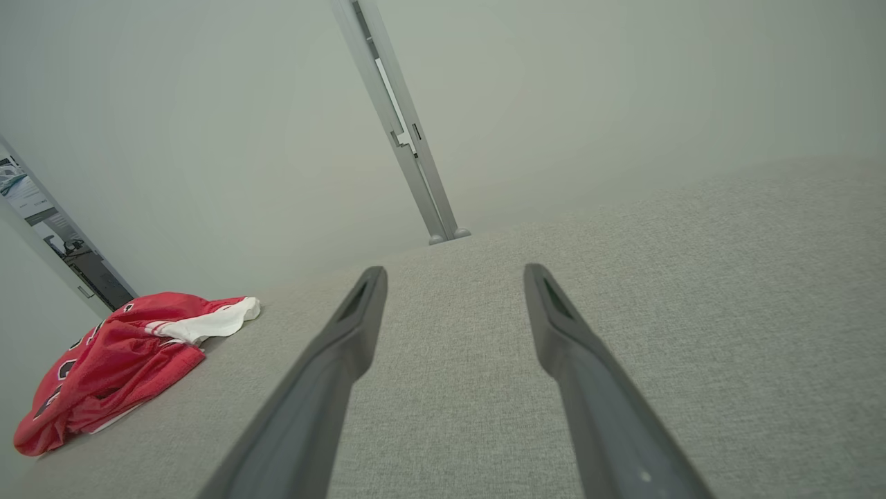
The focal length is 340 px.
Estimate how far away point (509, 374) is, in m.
0.25
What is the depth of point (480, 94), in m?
0.67
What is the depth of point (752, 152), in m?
0.66
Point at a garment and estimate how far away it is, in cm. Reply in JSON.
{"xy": [136, 352], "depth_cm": 40.1}
